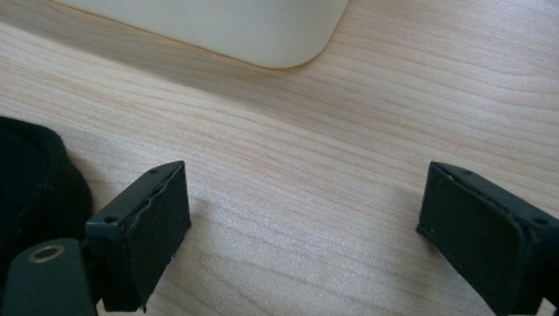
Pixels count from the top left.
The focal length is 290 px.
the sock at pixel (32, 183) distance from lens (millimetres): 88
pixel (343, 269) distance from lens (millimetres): 94
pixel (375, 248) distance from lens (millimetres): 97
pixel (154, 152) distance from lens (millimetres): 115
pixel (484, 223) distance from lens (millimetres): 65
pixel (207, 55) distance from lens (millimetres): 141
